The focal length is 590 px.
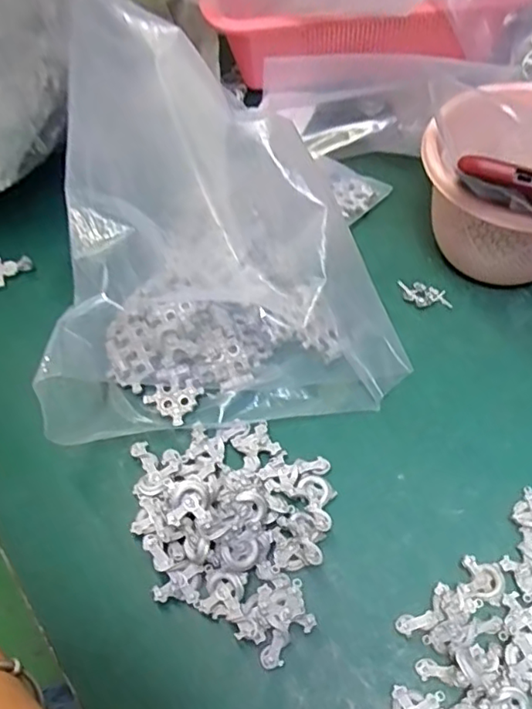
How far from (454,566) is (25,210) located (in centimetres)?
46.1

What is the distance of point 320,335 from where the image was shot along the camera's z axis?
446mm

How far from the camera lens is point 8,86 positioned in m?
0.521

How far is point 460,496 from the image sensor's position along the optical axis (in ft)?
1.225

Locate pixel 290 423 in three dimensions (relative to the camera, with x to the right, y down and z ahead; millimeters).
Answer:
(19, 54, 407)

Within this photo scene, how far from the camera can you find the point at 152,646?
326 mm

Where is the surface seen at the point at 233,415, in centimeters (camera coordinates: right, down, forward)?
(-2.1, 5.0, 41.6)

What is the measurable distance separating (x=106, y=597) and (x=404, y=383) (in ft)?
0.829

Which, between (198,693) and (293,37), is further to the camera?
(293,37)

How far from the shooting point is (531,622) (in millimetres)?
313

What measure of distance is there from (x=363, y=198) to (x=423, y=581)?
1.114 ft

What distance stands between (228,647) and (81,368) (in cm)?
22.9

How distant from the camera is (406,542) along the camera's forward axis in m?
0.356

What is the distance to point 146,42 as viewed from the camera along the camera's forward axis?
49.5cm

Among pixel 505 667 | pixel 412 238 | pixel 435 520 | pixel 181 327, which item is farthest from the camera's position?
pixel 412 238

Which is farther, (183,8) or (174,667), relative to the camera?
(183,8)

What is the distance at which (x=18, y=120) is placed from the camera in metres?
0.505

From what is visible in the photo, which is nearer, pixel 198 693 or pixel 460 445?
pixel 198 693

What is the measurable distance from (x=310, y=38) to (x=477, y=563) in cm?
47.1

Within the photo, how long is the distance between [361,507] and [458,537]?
0.065 meters

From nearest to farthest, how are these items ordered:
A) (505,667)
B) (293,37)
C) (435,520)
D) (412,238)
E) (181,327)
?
(505,667), (435,520), (181,327), (412,238), (293,37)

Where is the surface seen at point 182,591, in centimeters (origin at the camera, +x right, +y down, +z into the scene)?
(-5.0, 14.7, 33.4)

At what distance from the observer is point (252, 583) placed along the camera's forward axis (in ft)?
1.102
